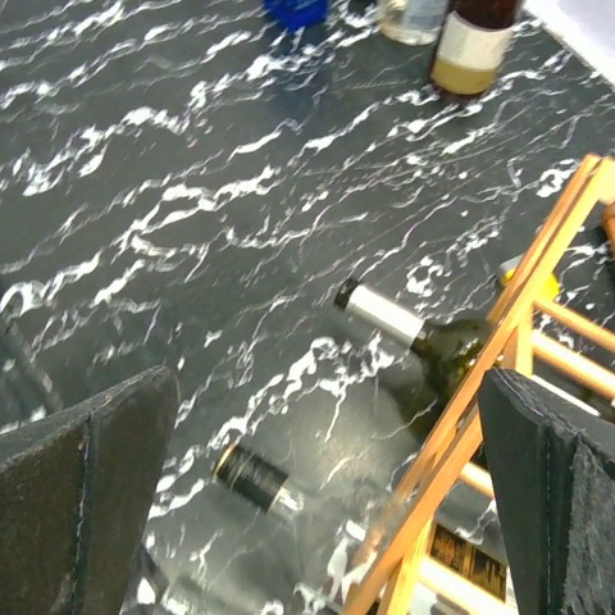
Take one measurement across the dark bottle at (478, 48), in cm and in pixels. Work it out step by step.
Actual size ~ 6.9 cm
Endpoints: (440, 37), (504, 56)
Size in pixels = sqrt((504 - 440)**2 + (56 - 37)**2) = 67 px
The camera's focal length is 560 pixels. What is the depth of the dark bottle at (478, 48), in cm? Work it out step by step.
Distance = focal length * actual size / size in pixels = 560 * 6.9 / 67 = 57.7 cm
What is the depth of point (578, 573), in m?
0.088
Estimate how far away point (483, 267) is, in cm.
55.1
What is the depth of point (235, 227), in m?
0.539
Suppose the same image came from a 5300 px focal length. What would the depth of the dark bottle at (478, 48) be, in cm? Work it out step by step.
Distance = focal length * actual size / size in pixels = 5300 * 6.9 / 67 = 545.8 cm
